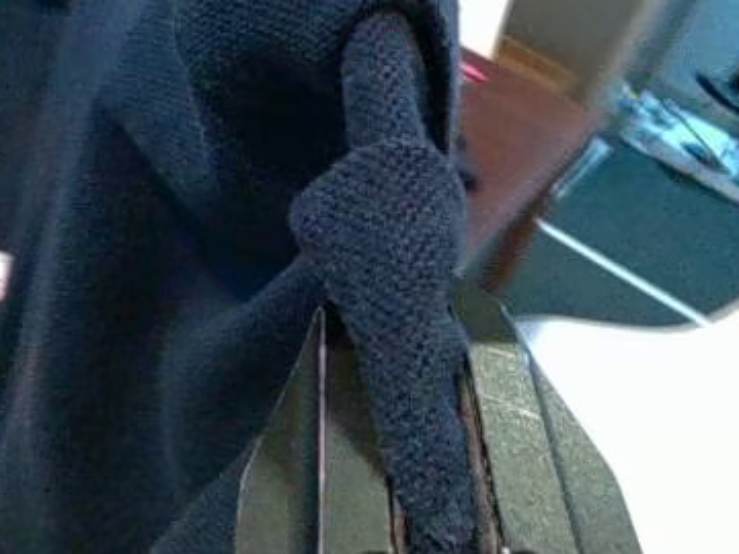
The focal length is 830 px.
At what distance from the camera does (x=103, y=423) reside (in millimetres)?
144

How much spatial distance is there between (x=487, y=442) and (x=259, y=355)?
0.145 ft

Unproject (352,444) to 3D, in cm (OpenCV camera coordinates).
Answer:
(-0.2, 1.4, 7.3)

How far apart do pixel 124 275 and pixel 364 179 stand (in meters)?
0.071

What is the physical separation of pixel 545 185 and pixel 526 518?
0.940 metres

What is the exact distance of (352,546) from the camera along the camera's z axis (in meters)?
0.067

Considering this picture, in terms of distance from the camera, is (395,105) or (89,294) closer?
(395,105)

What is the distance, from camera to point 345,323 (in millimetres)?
79

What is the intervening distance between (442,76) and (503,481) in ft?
0.144

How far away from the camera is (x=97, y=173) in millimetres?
133

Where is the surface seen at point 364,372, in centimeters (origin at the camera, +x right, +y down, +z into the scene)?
(-0.1, 0.8, 7.7)

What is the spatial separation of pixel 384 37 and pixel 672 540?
968 millimetres

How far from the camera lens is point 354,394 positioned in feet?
0.252

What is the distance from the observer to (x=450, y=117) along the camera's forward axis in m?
0.097

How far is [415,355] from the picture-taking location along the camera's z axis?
0.076m

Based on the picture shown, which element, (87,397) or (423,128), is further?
(87,397)

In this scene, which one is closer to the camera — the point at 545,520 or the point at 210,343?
the point at 545,520

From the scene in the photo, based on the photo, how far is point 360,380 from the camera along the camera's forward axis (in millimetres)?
78

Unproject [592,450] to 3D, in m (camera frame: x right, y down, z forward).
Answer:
(0.019, 0.015, 0.075)

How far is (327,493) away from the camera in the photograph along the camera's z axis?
0.069m
